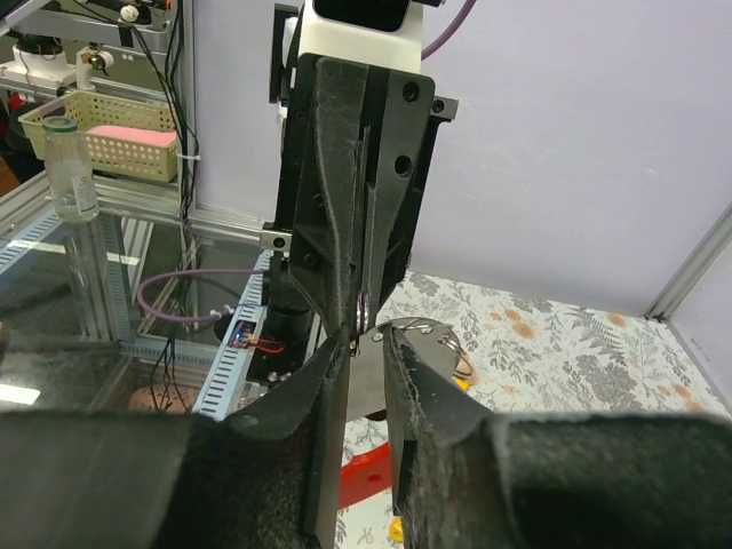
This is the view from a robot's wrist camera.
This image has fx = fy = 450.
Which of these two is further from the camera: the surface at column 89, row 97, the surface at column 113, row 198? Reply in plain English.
The surface at column 89, row 97 sits farther back.
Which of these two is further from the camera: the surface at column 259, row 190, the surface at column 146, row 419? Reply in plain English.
The surface at column 259, row 190 sits farther back.
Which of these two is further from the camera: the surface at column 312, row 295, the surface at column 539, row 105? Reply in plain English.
The surface at column 539, row 105 sits farther back.
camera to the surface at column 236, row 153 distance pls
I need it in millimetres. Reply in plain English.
Somewhere near 822 millimeters.
